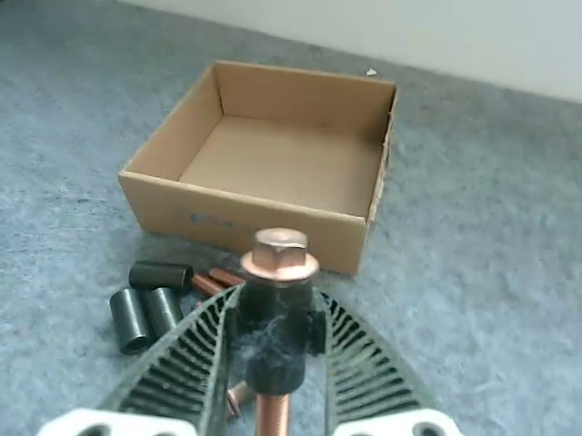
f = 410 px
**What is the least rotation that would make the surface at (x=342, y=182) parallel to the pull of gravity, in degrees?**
89°.

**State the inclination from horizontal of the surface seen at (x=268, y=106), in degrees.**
89°.

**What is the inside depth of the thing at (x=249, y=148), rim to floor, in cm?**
5.1 cm.

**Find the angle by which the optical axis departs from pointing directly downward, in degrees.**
41°.

